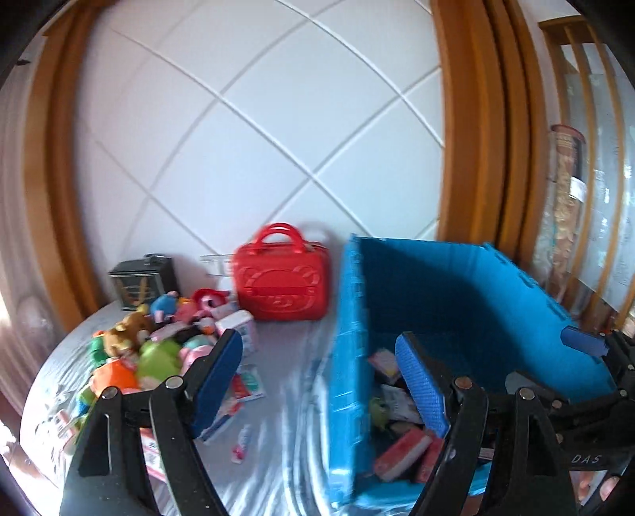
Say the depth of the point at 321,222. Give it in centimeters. 79.7 cm
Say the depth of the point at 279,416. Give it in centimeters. 44.9 cm
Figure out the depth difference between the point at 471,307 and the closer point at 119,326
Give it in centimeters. 11.8 cm
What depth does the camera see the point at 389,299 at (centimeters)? 65.6 cm
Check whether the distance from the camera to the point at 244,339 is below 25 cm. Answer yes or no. no
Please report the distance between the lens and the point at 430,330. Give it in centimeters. 67.5 cm
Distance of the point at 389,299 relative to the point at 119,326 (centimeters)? 74.4 cm
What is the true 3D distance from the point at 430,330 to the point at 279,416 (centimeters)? 50.1 cm
